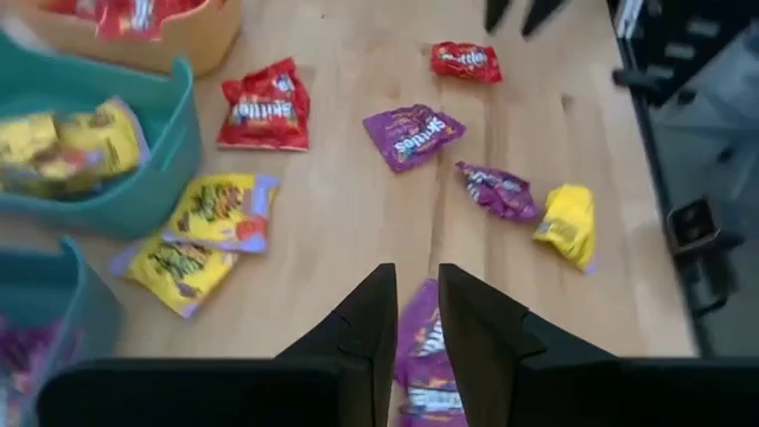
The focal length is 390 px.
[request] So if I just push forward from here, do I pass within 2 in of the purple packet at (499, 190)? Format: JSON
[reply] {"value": false}
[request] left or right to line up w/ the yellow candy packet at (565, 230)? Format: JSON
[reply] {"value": "right"}
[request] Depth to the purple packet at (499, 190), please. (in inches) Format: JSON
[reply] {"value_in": 13.9}
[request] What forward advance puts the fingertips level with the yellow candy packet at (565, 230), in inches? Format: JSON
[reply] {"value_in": 8.4}
